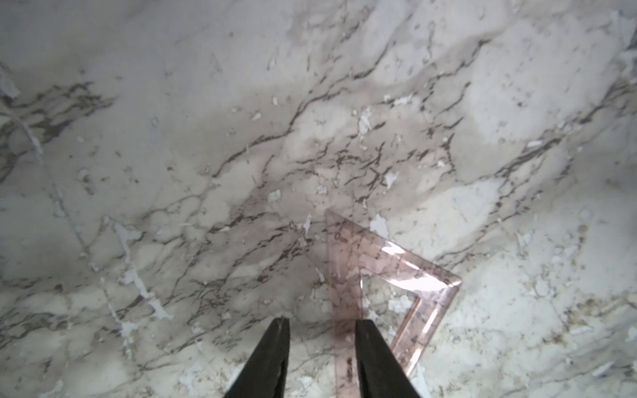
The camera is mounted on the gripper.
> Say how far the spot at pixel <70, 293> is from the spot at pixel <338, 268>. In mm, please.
118 millimeters
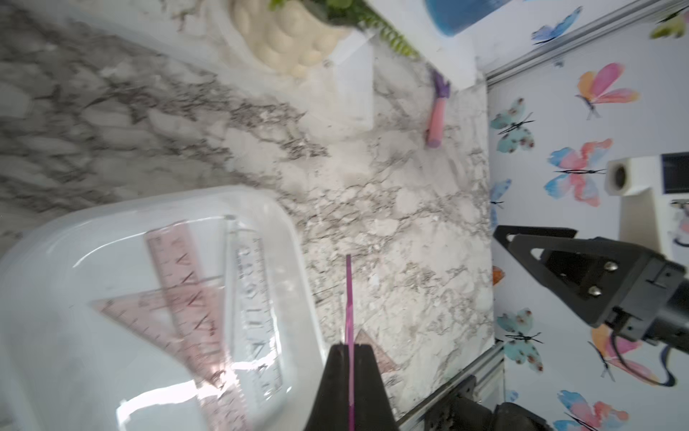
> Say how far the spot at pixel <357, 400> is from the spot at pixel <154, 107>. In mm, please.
253 millimeters
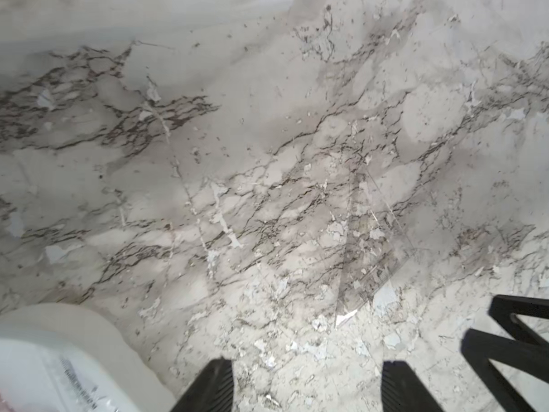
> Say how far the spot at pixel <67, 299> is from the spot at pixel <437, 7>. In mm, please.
335 millimeters
